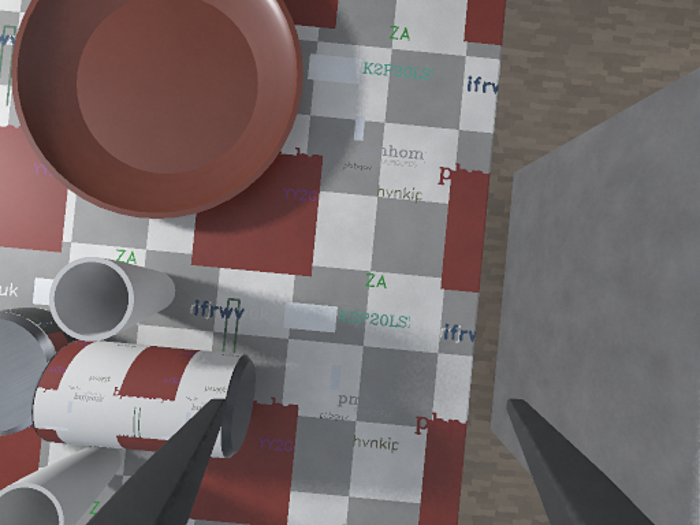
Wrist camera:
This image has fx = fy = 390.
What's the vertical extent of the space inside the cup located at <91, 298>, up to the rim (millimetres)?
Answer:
70 mm
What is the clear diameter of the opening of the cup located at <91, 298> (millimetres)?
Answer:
43 mm
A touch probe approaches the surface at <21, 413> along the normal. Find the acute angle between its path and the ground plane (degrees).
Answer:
88 degrees
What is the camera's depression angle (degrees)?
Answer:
89 degrees
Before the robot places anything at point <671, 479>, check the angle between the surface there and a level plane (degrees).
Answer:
90 degrees
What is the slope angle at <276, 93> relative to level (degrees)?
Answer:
24 degrees
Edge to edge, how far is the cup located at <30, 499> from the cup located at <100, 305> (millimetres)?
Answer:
88 mm
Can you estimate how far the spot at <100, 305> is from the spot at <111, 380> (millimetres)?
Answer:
52 mm
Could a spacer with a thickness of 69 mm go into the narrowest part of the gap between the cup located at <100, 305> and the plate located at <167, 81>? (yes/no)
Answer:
no
